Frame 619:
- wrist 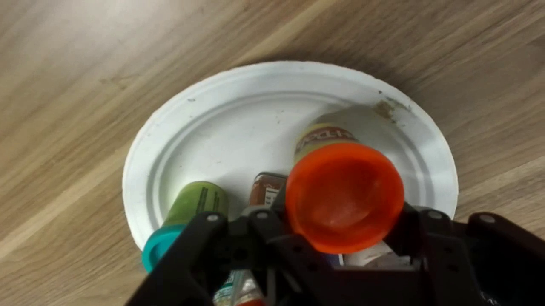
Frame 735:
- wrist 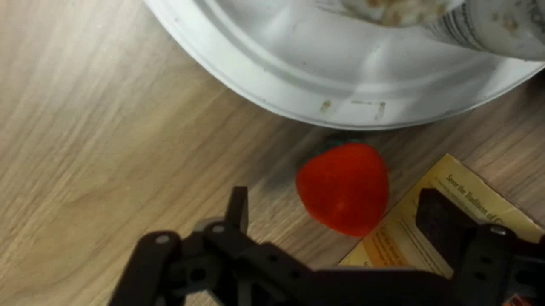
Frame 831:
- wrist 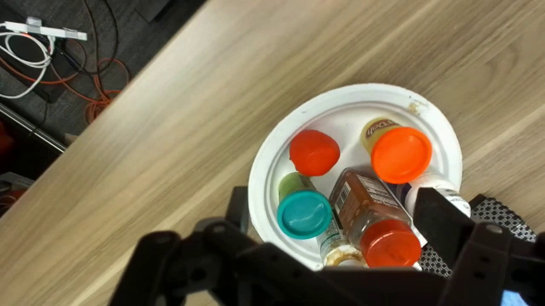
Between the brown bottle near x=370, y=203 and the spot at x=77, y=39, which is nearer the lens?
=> the brown bottle near x=370, y=203
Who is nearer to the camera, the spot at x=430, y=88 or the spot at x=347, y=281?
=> the spot at x=347, y=281
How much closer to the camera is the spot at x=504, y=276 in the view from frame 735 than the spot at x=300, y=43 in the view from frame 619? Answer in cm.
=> 8.2 cm
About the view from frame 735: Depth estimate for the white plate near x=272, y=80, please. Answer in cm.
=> roughly 13.8 cm
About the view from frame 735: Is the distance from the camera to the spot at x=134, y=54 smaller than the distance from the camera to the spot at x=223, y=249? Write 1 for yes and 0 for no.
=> 0
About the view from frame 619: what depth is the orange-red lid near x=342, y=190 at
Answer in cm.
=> roughly 14.2 cm
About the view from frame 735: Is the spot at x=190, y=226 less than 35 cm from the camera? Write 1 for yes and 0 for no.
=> 1
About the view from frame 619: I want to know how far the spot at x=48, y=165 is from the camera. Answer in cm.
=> roughly 22.1 cm
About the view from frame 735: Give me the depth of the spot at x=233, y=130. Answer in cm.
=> roughly 16.8 cm
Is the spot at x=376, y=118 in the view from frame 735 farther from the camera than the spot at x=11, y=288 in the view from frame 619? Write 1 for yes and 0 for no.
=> 0
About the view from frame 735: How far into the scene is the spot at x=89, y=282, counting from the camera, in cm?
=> roughly 21.5 cm
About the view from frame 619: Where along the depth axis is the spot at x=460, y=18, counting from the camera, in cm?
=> roughly 15.9 cm
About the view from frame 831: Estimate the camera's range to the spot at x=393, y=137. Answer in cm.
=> roughly 26.1 cm
